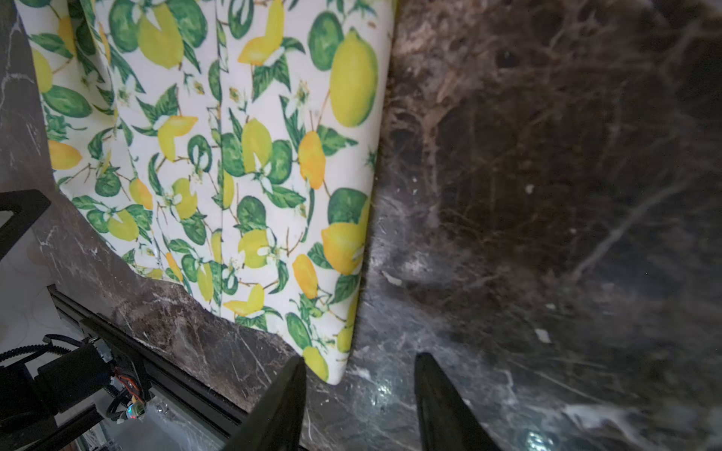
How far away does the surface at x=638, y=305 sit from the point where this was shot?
0.075m.
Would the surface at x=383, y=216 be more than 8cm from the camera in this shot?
Yes.
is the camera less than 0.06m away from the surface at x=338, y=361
No.
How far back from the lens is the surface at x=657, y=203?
0.068m.
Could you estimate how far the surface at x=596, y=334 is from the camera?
0.082m.
